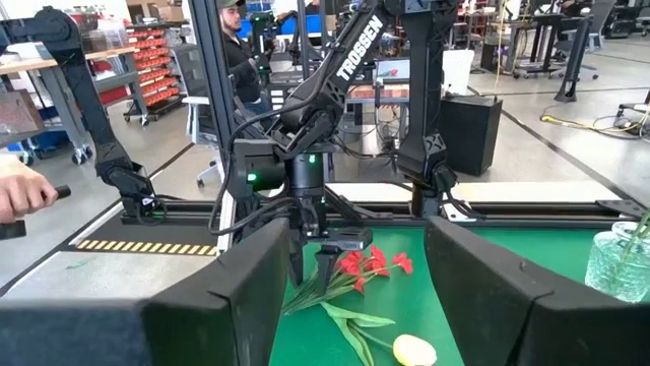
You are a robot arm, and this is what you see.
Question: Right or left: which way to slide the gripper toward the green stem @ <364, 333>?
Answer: The answer is right.

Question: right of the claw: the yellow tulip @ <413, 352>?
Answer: yes

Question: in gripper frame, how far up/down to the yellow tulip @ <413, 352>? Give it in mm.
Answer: The gripper should go 263 millimetres down.

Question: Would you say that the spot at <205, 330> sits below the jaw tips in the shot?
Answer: Yes.

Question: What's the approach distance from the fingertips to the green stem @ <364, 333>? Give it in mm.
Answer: About 233 millimetres, forward only.

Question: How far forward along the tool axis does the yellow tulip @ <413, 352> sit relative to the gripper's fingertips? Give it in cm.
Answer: 18.8 centimetres in the pointing direction.

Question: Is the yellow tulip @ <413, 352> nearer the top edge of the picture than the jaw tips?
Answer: No.

